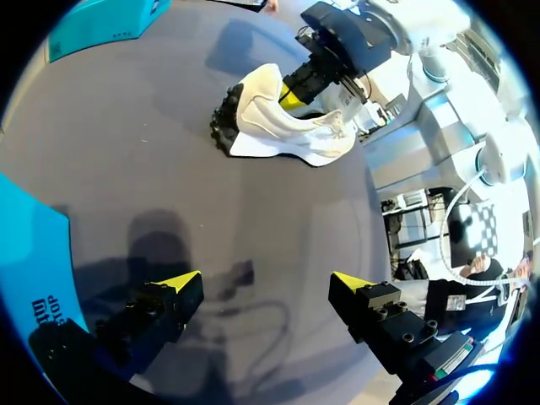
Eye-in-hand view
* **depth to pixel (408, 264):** 146.3 centimeters
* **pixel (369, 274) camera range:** 34.1 centimeters
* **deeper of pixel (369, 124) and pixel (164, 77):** pixel (369, 124)
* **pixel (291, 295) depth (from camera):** 22.6 centimeters
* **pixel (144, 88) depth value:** 17.9 centimeters
